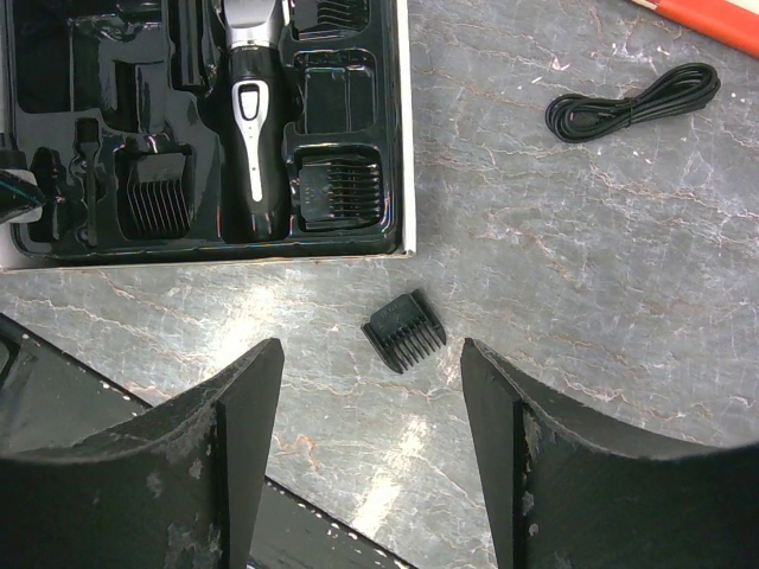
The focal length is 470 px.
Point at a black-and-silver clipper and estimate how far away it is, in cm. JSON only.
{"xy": [256, 23], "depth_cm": 29.7}
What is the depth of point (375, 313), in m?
0.336
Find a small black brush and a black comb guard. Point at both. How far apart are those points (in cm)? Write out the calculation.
Small black brush: pixel (88, 127), depth: about 30.1 cm
Black comb guard: pixel (404, 332), depth: about 33.1 cm
Gap in the image plane: about 25.0 cm
Depth gap = 33.1 - 30.1 = 3.0 cm
Distance = sqrt(gap in the image plane^2 + depth gap^2) = sqrt(25.0^2 + 3.0^2) = 25.2 cm
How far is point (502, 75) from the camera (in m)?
0.334
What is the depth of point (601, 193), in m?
0.330
